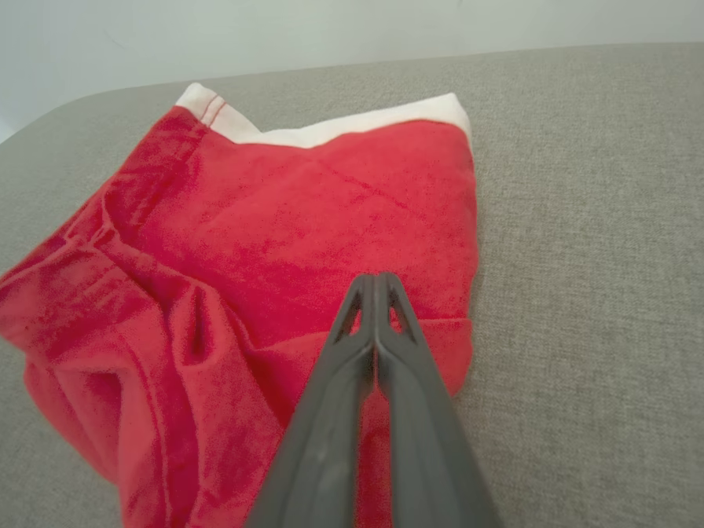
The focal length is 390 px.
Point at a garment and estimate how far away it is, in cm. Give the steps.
Location: (163, 309)
Opposite edges: (49, 420), (467, 143)
Span in pixels = sqrt((467 - 49)**2 + (420 - 143)**2) = 501 px
True span ~ 20.2 cm
Distance = focal length * true span / span in pixels = 390 * 20.2 / 501 = 15.7 cm
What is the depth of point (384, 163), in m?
0.159
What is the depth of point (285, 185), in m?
0.168
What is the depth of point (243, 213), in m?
0.166
